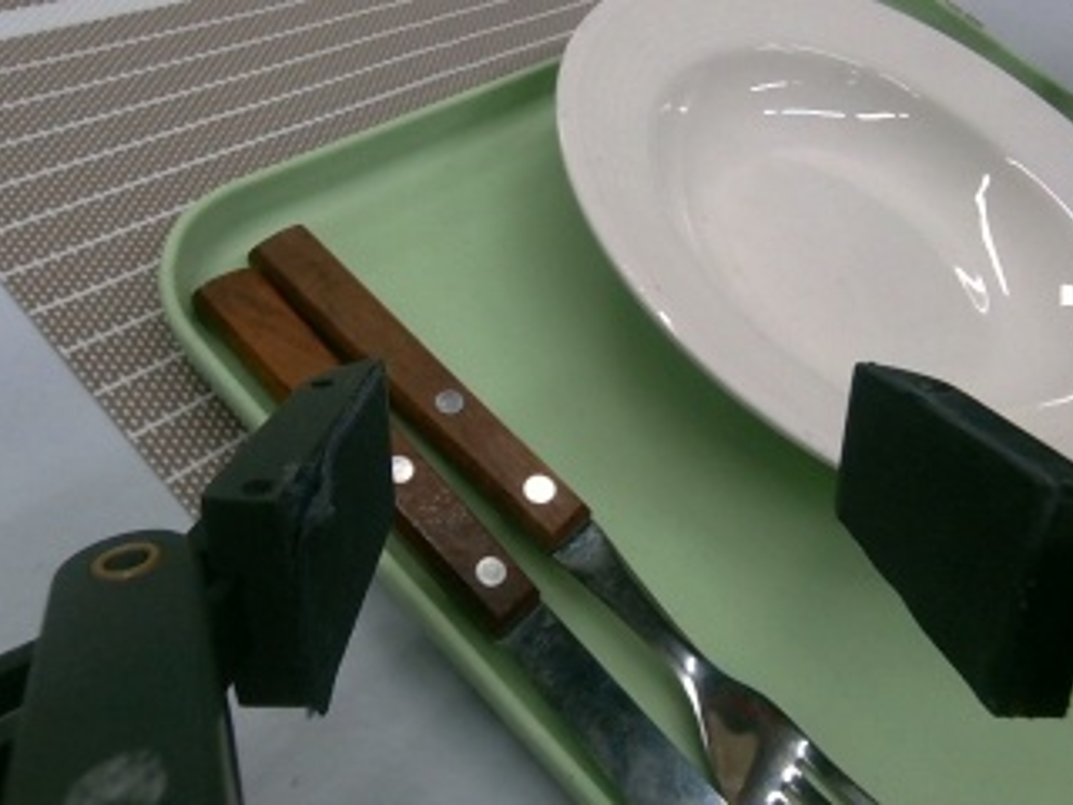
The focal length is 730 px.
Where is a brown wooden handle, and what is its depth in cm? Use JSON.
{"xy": [363, 330], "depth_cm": 16.4}
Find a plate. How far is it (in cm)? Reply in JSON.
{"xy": [856, 209], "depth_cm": 25.5}
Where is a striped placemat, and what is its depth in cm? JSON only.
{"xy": [65, 112], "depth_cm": 19.0}
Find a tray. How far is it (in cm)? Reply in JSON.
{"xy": [437, 196], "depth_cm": 20.6}
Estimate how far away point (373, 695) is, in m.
0.136
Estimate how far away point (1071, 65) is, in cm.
38.6
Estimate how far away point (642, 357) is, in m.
0.196
